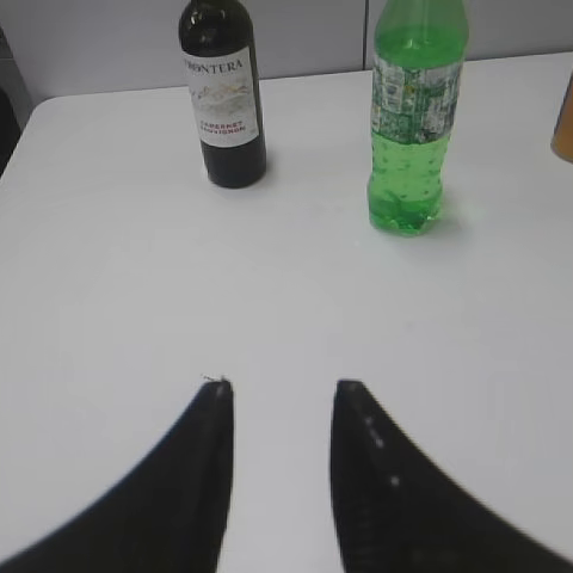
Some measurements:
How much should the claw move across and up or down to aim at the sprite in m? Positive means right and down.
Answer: 0.094, -0.027
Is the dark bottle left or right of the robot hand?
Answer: left
